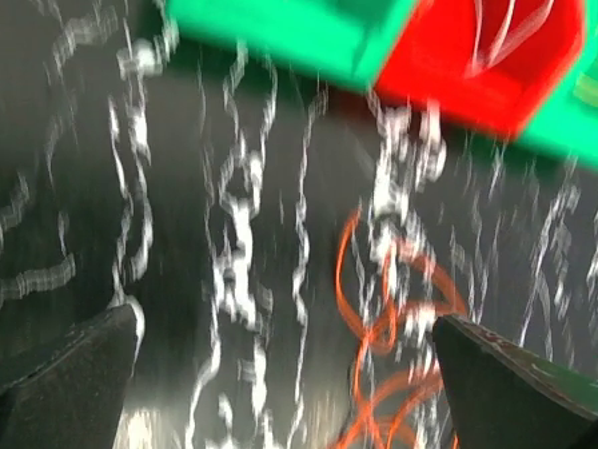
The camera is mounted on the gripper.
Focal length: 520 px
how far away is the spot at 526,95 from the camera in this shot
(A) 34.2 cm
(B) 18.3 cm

A

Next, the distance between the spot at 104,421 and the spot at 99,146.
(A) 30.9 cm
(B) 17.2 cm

B

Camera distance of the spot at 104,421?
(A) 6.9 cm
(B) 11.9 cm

B

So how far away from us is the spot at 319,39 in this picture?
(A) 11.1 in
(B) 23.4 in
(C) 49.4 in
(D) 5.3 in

A

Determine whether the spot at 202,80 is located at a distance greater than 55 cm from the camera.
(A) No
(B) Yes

A

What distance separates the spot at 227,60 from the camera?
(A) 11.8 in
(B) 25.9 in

A

